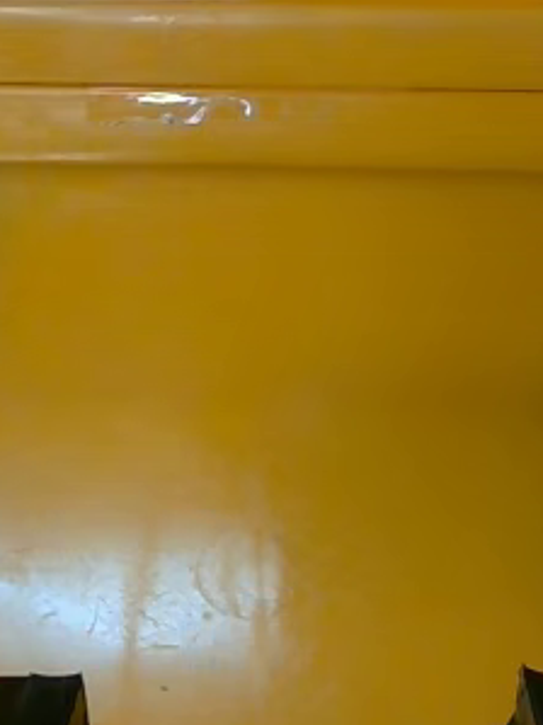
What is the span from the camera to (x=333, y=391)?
0.878 ft

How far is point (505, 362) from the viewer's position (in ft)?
0.857

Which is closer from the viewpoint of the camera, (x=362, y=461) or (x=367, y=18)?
(x=367, y=18)

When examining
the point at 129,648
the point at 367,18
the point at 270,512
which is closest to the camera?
the point at 367,18

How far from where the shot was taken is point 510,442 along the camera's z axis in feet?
0.890

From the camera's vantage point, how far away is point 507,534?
28.4 centimetres

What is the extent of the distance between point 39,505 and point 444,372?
124 millimetres

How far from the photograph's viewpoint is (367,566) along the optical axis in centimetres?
29.1

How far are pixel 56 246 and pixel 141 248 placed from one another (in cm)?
2.3

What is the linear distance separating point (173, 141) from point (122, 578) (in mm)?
161

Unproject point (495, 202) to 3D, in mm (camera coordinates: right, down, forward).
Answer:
(58, -42, 243)

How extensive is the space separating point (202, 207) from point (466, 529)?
12.2cm

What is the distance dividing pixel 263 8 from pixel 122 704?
9.10 inches

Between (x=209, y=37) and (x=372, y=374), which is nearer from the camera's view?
(x=209, y=37)

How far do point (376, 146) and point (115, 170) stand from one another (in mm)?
51

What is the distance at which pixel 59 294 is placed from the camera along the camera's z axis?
260 millimetres

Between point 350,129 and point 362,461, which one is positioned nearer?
point 350,129

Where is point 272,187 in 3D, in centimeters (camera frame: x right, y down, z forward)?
(0.0, -4.6, 24.5)

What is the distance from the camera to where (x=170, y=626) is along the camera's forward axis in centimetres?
30.3

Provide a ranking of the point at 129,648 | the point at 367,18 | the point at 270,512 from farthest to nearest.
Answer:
the point at 129,648
the point at 270,512
the point at 367,18

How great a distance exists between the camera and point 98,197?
0.248 metres

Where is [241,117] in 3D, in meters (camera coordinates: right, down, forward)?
(-0.006, -0.046, 0.176)

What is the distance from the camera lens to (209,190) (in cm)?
24.6
